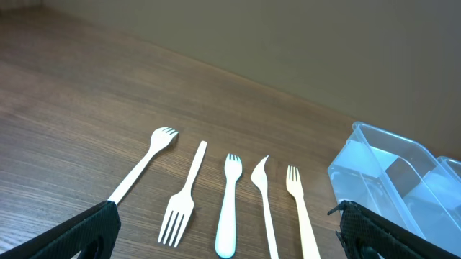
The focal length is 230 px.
side shift to align with the white plastic fork at <163, 134> (mm; positive means left): 96
gripper advance to level with the white plastic fork at <163, 134> (mm): 227
